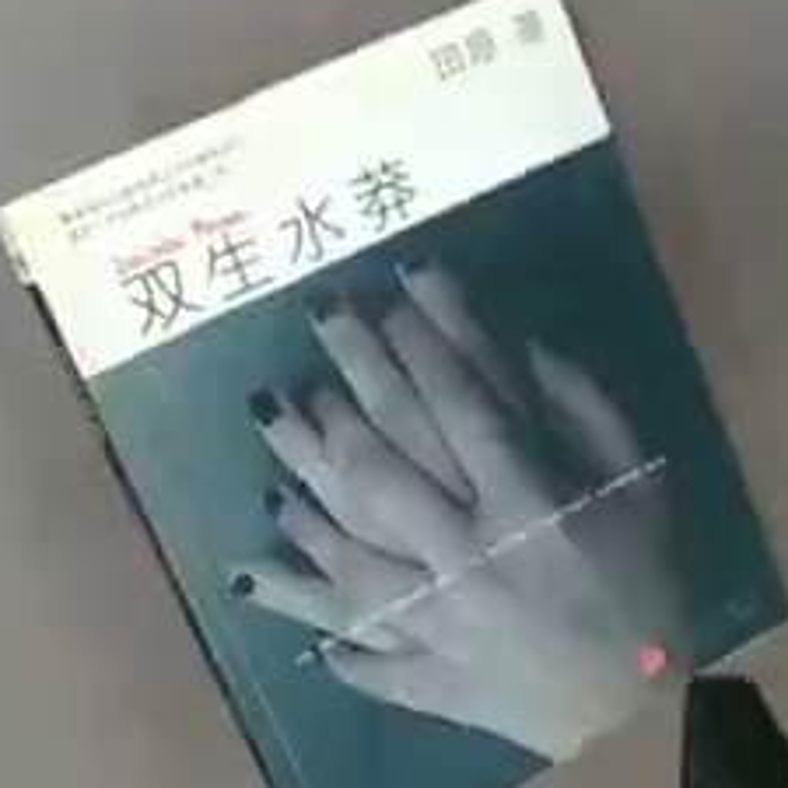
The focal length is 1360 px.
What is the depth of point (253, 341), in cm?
36.5
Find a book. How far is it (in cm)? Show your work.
Location: (362, 313)
Endpoints: (268, 90), (569, 753)
Span in pixels = √((569 − 268)² + (753 − 90)²) = 728 px
Physical span ≈ 20.9 cm
Depth = focal length × physical span ÷ span in pixels = 1360 × 20.9 ÷ 728 = 39.0 cm
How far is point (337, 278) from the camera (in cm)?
37.1
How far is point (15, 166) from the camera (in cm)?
38.0
